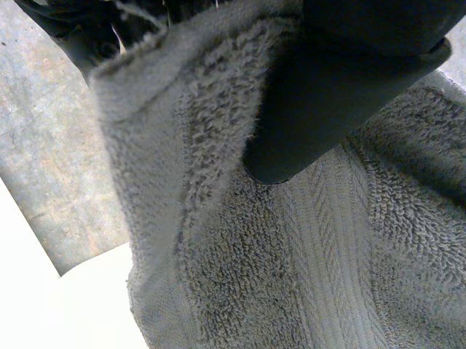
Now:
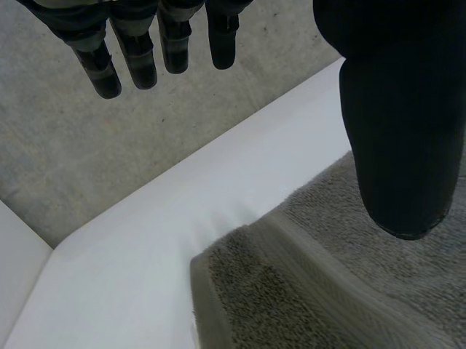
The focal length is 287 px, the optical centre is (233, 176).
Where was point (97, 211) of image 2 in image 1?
[110, 246]
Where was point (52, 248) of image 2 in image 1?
[60, 275]
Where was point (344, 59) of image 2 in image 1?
hidden
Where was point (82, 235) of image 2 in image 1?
[91, 267]
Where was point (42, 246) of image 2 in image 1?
[52, 271]
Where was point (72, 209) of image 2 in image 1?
[87, 239]
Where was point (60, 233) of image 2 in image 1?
[71, 260]
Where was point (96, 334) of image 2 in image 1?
out of view
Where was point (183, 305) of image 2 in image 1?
out of view
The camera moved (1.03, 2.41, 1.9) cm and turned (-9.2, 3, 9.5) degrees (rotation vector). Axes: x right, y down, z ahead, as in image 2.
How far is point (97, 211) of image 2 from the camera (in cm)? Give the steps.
Match in image 1: (110, 246)
Lens distortion: small
Without the rotation = (110, 246) rotated by (9.2, -3, -9.5) degrees = (106, 220)
Disparity in x = 106 - 97 = 9 px, too small to triangulate
Depth by eye ≈ 64.0 cm
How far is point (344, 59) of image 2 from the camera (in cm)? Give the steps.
Match in image 1: hidden, so can't triangulate
Depth by eye ≈ 71.6 cm
